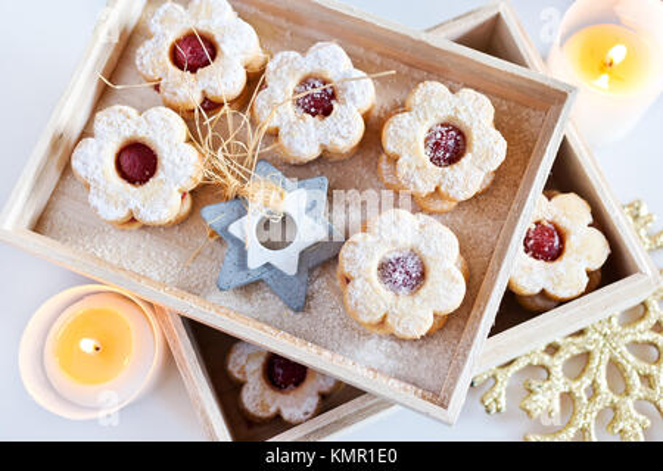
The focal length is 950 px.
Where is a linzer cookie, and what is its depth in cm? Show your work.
Position in the image: (441, 146)
Endpoints: (404, 190), (483, 96)
Apparent span = √((483 − 404)² + (190 − 96)²) = 123 px
Real span ≈ 4.9 cm
Distance from the camera = focal length × real span / apparent span = 950 × 4.9 / 123 = 37.8 cm
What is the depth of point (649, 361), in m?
0.438
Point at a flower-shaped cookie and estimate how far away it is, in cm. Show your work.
Position in the image: (139, 167)
Endpoints: (95, 128), (189, 209)
Apparent span = √((189 − 95)² + (209 − 128)²) = 124 px
Real span ≈ 5.0 cm
Distance from the camera = focal length × real span / apparent span = 950 × 5.0 / 124 = 38.3 cm
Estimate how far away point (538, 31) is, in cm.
47.0
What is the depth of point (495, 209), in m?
0.389
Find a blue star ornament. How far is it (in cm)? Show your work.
Position in the image: (276, 261)
Endpoints: (217, 281), (326, 206)
Apparent span = √((326 − 217)² + (281 − 206)²) = 132 px
Real span ≈ 5.3 cm
Distance from the camera = focal length × real span / apparent span = 950 × 5.3 / 132 = 38.1 cm
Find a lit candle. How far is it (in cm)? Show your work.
Position in the image: (90, 351)
Endpoints: (25, 384), (153, 320)
Apparent span = √((153 − 25)² + (384 − 320)²) = 143 px
Real span ≈ 6.5 cm
Distance from the camera = focal length × real span / apparent span = 950 × 6.5 / 143 = 43.2 cm
